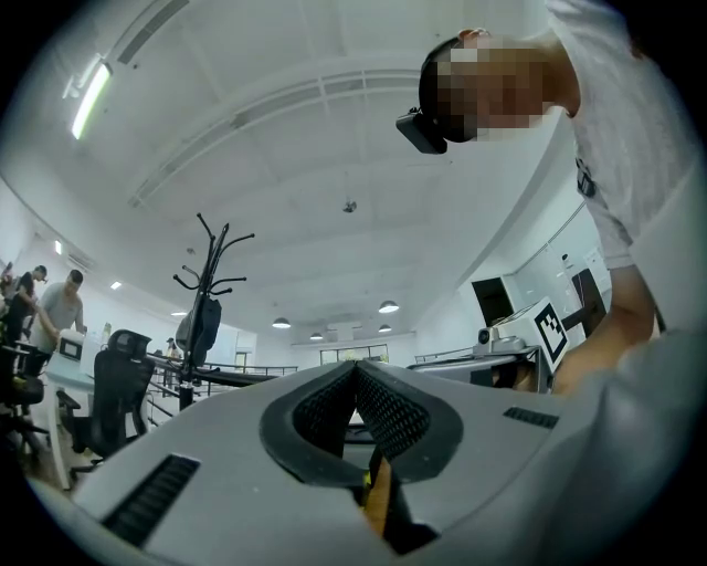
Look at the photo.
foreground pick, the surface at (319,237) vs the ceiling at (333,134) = The ceiling at (333,134)
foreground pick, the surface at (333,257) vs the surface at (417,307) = The surface at (333,257)
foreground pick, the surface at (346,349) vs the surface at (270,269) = The surface at (270,269)
